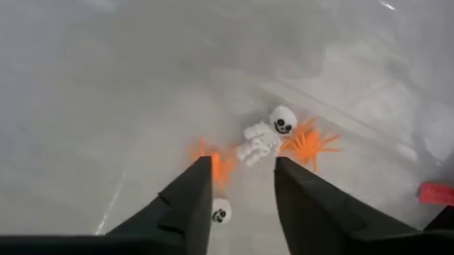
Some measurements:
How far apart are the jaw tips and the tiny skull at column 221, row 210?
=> 6.8 cm
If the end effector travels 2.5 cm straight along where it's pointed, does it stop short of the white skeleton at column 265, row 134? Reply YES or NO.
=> YES
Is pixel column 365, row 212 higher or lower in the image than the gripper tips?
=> lower
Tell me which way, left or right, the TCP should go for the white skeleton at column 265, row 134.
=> right
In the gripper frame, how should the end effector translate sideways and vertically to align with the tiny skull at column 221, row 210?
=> left 1.1 cm, down 5.0 cm
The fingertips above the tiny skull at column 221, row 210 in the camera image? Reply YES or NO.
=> YES
